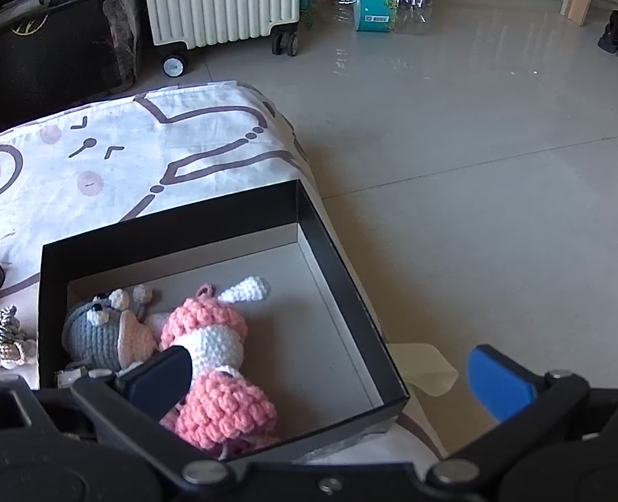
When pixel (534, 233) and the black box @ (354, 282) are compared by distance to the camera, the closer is the black box @ (354, 282).
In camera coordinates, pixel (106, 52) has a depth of 75.4 cm.
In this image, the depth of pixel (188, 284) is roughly 32.4 cm.
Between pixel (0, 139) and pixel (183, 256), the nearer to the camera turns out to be pixel (183, 256).
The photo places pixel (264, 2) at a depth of 83.2 cm.
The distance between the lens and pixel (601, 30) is 131.0 cm.
